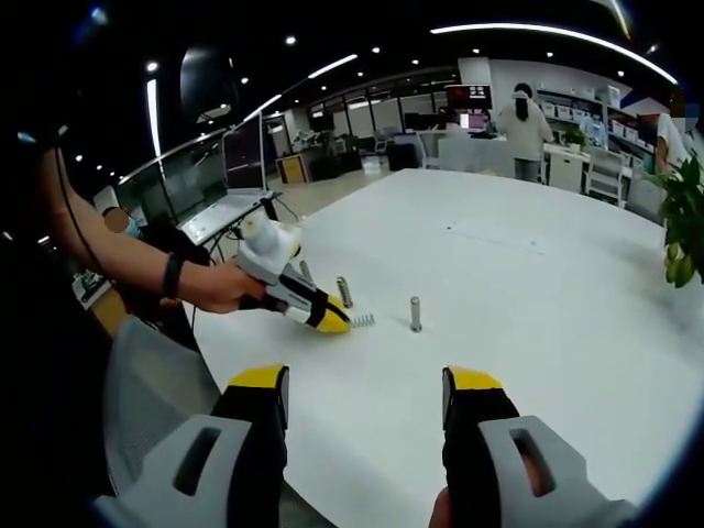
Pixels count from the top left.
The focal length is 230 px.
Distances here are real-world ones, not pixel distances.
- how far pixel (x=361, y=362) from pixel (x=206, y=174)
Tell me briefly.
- Best guess: 20.7 ft.
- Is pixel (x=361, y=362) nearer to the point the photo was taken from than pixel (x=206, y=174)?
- Yes.
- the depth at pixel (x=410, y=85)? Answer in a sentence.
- It's about 14.0 ft away.
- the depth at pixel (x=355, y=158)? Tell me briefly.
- Approximately 16.1 ft.
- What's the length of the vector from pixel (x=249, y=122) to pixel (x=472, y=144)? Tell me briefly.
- approx 3.7 ft
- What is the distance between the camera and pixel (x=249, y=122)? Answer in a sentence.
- Pixel (x=249, y=122) sits about 1.7 ft away.
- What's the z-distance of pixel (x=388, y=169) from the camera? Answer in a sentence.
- I'd say 15.0 ft.
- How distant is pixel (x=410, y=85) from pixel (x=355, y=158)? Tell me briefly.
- Close to 8.0 ft.
